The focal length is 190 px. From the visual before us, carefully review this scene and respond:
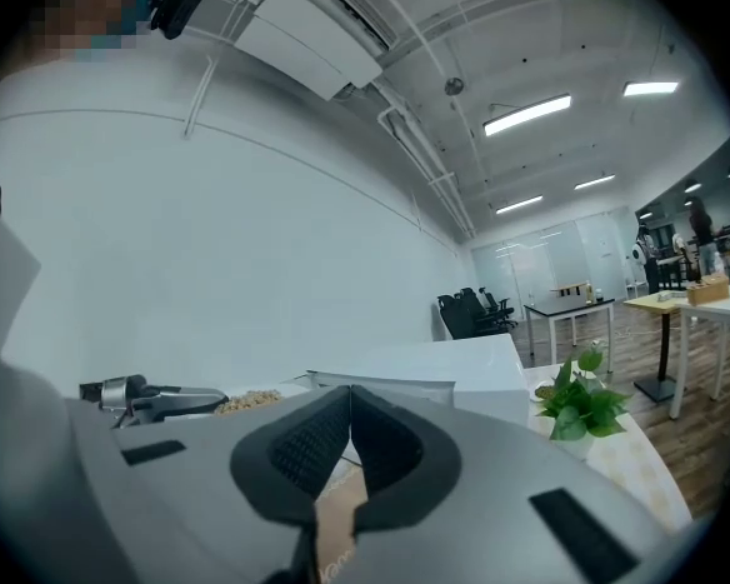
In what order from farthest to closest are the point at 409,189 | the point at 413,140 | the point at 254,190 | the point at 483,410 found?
1. the point at 409,189
2. the point at 413,140
3. the point at 254,190
4. the point at 483,410

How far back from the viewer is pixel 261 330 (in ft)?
2.170

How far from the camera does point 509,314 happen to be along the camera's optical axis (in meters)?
4.232

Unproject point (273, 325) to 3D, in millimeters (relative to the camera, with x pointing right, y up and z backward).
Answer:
(-371, -137, -705)

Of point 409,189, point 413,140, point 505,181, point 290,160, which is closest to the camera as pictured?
point 290,160

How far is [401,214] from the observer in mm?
2077

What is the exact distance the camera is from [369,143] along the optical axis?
76.99 inches

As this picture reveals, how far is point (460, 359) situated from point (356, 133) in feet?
7.967

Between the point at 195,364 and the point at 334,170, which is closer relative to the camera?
the point at 195,364

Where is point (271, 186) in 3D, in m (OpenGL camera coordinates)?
(-0.465, 0.539, -0.823)

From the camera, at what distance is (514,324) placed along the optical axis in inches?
156.02

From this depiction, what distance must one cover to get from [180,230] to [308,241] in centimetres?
58.5

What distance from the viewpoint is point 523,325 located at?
12.401ft

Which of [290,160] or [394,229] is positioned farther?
[394,229]

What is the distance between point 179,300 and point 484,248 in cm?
592.4

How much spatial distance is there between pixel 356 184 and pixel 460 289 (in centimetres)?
315.9

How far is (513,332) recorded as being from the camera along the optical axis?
3.590 m

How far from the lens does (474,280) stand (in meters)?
4.918

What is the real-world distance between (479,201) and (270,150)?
17.213ft

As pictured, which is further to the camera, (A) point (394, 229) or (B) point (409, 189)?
(B) point (409, 189)

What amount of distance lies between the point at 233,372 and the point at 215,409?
50.1cm

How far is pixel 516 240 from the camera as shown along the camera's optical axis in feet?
13.788

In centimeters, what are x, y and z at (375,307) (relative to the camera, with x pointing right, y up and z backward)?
(7.3, -10.2, -128.3)
